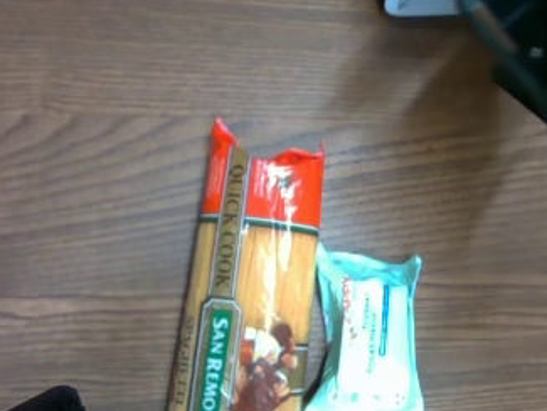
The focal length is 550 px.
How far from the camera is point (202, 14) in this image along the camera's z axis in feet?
1.391

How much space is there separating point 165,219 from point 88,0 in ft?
0.547

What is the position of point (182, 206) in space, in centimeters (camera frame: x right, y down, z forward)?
(-6.1, 0.1, 39.5)

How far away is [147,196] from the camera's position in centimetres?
39.4

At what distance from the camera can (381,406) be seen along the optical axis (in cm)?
35.1

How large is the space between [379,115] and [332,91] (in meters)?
0.041

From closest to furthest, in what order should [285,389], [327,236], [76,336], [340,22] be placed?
[285,389]
[76,336]
[327,236]
[340,22]

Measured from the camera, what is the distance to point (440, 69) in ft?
1.428

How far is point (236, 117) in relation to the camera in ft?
1.349

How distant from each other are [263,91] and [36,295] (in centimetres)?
20.6

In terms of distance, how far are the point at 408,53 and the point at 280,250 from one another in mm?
199

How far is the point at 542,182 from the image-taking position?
42.6 cm

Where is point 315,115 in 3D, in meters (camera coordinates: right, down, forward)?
(0.033, -0.068, 0.417)

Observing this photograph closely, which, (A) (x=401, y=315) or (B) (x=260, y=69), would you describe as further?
(B) (x=260, y=69)

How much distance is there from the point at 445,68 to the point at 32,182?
31.6 centimetres

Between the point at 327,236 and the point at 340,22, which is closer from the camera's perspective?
the point at 327,236

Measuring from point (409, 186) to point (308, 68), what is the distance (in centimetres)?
11.9

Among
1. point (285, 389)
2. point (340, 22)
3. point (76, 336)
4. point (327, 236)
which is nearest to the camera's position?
point (285, 389)

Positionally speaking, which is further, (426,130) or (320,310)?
(426,130)

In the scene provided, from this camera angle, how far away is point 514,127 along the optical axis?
17.03 inches

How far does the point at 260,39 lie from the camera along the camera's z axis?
1.394 ft

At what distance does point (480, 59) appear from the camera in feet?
1.447

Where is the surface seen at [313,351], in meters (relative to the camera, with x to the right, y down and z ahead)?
(0.029, 0.103, 0.383)
